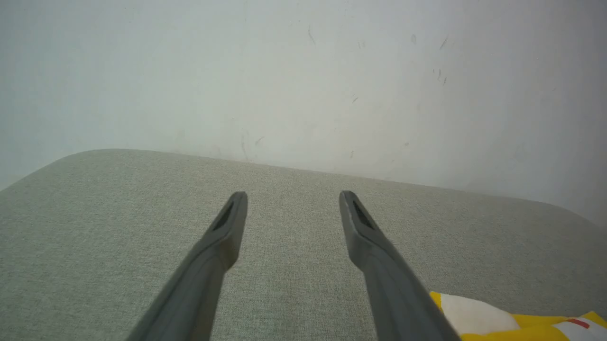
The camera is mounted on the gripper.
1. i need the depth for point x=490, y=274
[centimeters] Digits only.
25.7
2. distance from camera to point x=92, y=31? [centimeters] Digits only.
45.0
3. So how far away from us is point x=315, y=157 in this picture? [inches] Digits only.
23.2
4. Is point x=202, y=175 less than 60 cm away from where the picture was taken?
yes
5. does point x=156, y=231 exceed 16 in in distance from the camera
no
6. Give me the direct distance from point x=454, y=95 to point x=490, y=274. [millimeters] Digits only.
401
